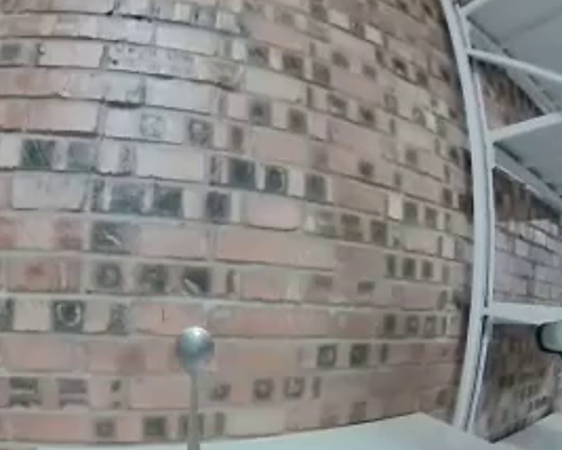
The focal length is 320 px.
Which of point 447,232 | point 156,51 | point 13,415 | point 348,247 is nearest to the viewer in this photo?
point 13,415

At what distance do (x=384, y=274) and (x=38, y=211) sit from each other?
2.093 ft

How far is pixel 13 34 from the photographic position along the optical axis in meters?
0.40

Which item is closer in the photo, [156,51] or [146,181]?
[146,181]

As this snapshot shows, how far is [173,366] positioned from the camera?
0.43m

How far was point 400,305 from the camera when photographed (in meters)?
0.68

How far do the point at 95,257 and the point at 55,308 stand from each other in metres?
0.10

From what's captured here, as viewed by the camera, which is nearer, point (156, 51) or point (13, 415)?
point (13, 415)

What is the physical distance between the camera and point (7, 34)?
39.8cm

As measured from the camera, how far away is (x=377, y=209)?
2.216ft

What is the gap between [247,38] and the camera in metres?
0.60

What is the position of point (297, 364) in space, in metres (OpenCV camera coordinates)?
(0.038, 0.247, 0.538)

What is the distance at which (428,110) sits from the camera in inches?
32.11

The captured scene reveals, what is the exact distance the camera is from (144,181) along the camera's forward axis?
46.5cm

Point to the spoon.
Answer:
(192, 404)

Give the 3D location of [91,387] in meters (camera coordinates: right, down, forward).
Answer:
(-0.276, 0.236, 0.369)

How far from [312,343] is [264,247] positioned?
0.20m

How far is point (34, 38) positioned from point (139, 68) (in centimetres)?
19.2
